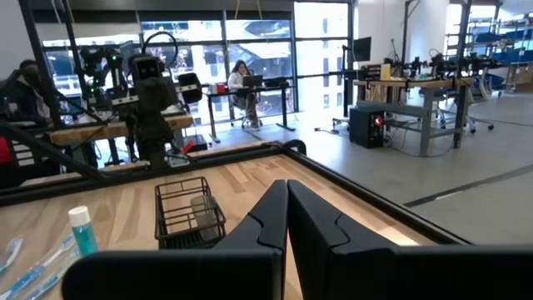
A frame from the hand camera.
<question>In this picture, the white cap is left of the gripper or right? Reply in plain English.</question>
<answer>Pretty sure it's left.</answer>
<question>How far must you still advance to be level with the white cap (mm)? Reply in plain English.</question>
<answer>Estimated 210 mm.</answer>
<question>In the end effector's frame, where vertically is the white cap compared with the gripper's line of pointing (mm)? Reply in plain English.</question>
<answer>155 mm down in the wrist view.</answer>
